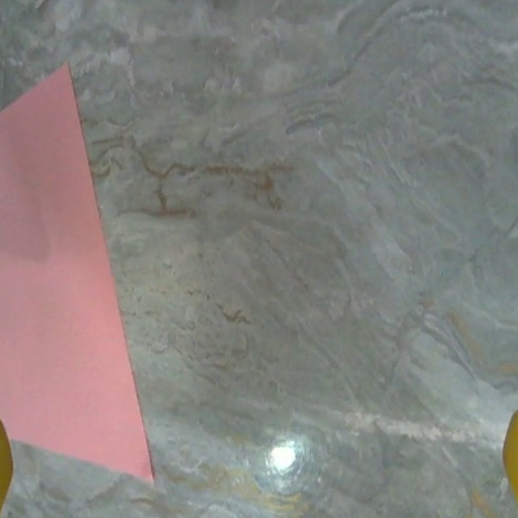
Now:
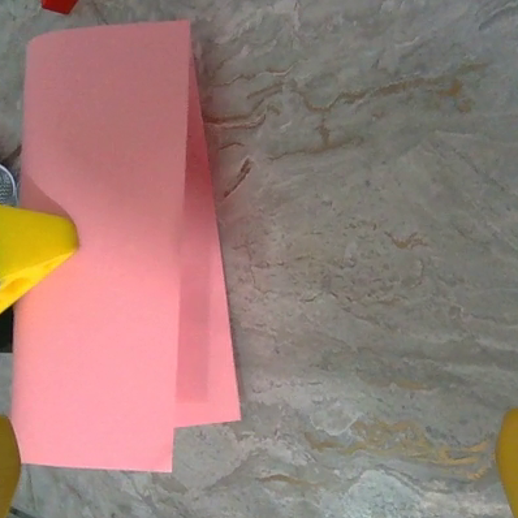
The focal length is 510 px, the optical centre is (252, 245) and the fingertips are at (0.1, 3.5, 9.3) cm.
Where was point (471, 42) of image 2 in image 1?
[280, 143]
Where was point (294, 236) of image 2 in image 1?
[143, 290]
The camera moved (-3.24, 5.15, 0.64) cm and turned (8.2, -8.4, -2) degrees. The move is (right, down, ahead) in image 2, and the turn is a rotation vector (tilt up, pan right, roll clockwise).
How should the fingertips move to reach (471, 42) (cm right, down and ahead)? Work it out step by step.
Same point in image 1: (280, 143)
Lens distortion: small
Corrected for the turn = (280, 143) rotated by (-8.2, 8.4, 2) degrees = (357, 219)
Disparity in y = 219 - 42 = 177 px
Pixels from centre = 219 - 245 = -26 px
Depth = (focal length * move down - pixels from centre * move ahead) / disparity = (510 * 5.15 - (-26) * 0.64) / 177 = (2626.5 - (-16.64)) / 177 = 2643.14 / 177 = 14.9 cm
Right of the camera = (x - centre x) * depth / focal length = (471 - 252) * 14.9 / 510 = 6.4 cm
Down from the camera = (y - centre y) * depth / focal length = (42 - 245) * 14.9 / 510 = -5.9 cm
From the fingertips = (right, down, depth) - fingertips = (6.4, -5.9, 14.9) - (0.1, 3.5, 9.3) = (6.3, -9.4, 5.6) cm
If I closed now, would that point be between the fingertips? no
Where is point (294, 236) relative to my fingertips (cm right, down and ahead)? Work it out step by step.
Same point in image 1: (143, 290)
Lens distortion: small
Corrected for the turn = (143, 290) rotated by (-8.2, 8.4, 2) degrees = (215, 361)
Disparity in y = 361 - 236 = 125 px
Pixels from centre = 361 - 245 = 116 px
Depth = (focal length * move down - pixels from centre * move ahead) / disparity = (510 * 5.15 - 116 * 0.64) / 125 = (2626.5 - 74.24) / 125 = 2552.26 / 125 = 20.4 cm
Right of the camera = (x - centre x) * depth / focal length = (294 - 252) * 20.4 / 510 = 1.7 cm
Down from the camera = (y - centre y) * depth / focal length = (236 - 245) * 20.4 / 510 = -0.4 cm
From the fingertips = (right, down, depth) - fingertips = (1.7, -0.4, 20.4) - (0.1, 3.5, 9.3) = (1.6, -3.9, 11.1) cm
If I closed now, would that point be between the fingertips? no
